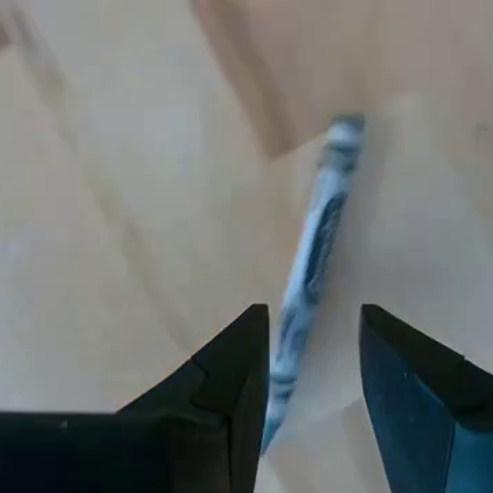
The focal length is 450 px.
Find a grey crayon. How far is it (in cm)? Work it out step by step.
Pixel: (311, 260)
Edges: (262, 454), (350, 116)
Size in the image = √((350 - 262)² + (454 - 116)²) = 349 px
Real size ≈ 9.6 cm
Depth = focal length × real size / size in the image = 450 × 9.6 / 349 = 12.4 cm
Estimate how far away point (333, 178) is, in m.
0.119
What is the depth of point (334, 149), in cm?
11.9
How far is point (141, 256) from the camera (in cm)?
11.9
